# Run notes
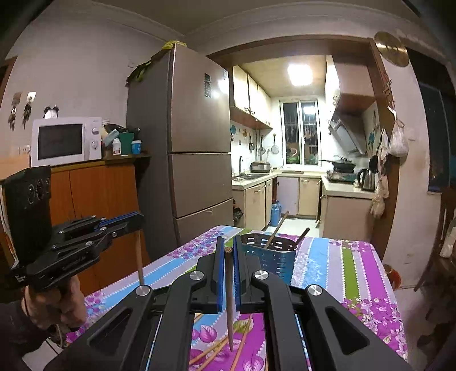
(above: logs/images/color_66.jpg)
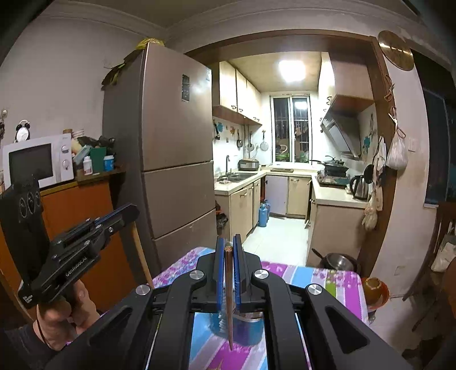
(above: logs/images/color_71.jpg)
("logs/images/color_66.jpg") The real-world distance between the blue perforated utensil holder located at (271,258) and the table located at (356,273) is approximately thirty-two centimetres.
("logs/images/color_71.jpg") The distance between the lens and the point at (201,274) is eight centimetres.
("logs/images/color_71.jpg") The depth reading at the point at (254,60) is one hundred sixty-eight centimetres.
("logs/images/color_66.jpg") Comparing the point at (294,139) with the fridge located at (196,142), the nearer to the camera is the fridge located at (196,142).
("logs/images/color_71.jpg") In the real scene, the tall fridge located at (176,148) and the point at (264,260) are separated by one hundred fifty centimetres, point to point.
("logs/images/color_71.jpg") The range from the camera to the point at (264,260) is one hundred eighty-one centimetres.
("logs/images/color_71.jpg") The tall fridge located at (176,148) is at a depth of eighty-nine centimetres.
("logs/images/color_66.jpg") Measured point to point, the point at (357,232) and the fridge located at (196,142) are one hundred fifty-three centimetres apart.
